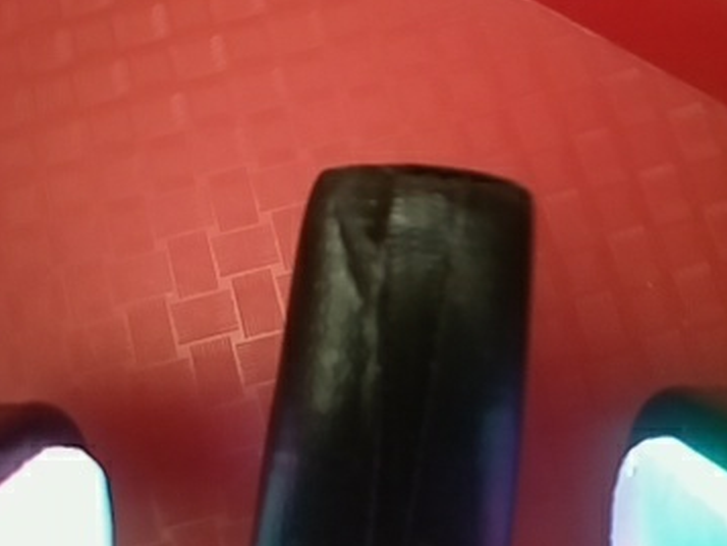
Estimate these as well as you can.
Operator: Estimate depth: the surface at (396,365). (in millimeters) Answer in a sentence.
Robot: It's roughly 64mm from the lens.
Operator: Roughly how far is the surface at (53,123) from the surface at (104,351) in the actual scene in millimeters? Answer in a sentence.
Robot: They're about 40mm apart.
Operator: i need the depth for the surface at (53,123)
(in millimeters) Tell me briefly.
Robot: 110mm, roughly.
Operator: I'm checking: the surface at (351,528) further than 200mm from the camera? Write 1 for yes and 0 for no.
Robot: 0
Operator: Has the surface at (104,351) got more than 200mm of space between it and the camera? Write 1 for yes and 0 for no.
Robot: 0
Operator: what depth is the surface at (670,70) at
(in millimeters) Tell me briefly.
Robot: Close to 113mm.
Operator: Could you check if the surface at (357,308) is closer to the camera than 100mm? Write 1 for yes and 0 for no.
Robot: 1
